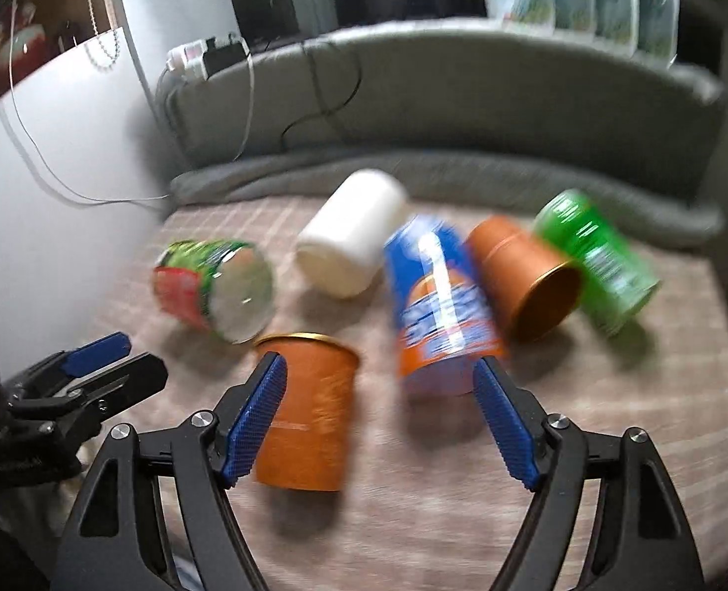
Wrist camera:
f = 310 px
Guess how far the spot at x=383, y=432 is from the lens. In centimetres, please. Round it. The depth is 19 centimetres.
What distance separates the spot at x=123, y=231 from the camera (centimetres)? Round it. It's roughly 42 centimetres from the lens.
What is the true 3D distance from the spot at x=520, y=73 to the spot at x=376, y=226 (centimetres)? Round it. About 22 centimetres apart.
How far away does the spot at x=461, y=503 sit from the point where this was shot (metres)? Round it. The camera is 0.15 metres from the spot at x=461, y=503.
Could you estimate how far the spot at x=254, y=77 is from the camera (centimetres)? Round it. About 31 centimetres from the camera.
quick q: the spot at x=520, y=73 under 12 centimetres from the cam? No.
